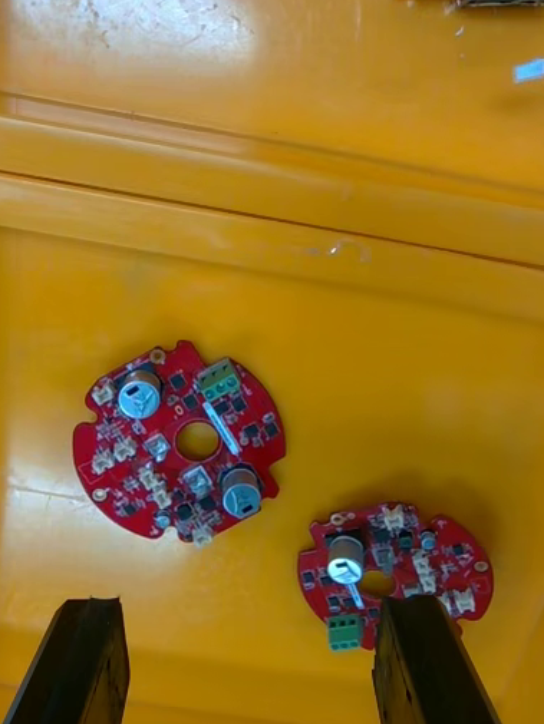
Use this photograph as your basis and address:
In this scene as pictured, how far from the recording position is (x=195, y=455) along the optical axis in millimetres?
255

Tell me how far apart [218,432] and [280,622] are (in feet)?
0.39

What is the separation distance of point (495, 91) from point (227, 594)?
0.26 m

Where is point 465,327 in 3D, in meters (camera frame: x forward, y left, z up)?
(0.237, -0.081, 0.014)

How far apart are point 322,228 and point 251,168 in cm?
2.6

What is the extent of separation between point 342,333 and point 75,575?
0.606ft

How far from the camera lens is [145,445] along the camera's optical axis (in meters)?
0.24

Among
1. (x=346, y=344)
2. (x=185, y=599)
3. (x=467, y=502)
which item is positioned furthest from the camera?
(x=185, y=599)

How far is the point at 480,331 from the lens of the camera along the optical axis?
0.24 meters

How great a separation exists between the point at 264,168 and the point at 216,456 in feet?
0.46

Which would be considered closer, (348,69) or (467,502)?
(348,69)

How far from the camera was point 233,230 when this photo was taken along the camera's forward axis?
0.521ft

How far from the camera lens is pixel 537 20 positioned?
7.71 inches

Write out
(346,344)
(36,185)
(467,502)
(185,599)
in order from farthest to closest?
(185,599) > (467,502) > (346,344) > (36,185)

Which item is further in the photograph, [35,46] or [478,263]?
[35,46]

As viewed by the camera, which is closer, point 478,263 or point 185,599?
point 478,263

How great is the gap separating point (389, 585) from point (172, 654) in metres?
0.12

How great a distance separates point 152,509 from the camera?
0.834 feet

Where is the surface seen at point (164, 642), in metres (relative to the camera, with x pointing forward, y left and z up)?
(0.304, 0.058, -0.152)

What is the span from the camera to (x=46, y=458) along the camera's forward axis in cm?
26.2

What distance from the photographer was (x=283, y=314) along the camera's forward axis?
0.23m

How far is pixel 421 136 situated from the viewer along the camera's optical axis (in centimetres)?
21.0

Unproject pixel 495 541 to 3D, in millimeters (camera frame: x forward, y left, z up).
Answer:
(277, -108, -87)
